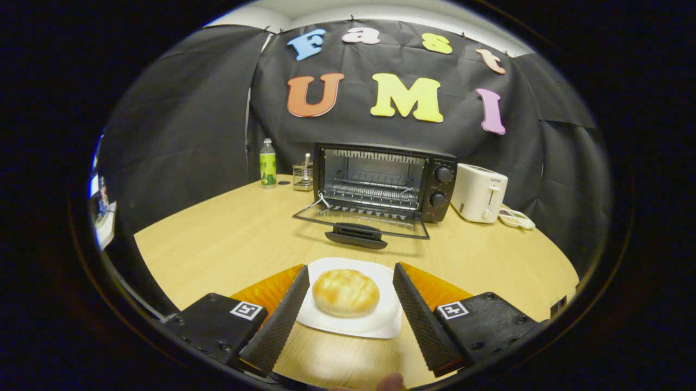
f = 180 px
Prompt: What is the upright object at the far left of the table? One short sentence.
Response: It is a bottle with a green label.

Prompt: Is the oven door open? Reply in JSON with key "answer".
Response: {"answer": "yes"}

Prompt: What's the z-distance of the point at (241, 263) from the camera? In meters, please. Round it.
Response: 0.23 m.

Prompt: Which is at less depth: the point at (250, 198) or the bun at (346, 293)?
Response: The bun at (346, 293).

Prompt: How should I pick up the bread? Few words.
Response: Gently, by its sides, without squeezing

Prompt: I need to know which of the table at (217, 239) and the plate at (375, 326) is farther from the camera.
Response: The table.

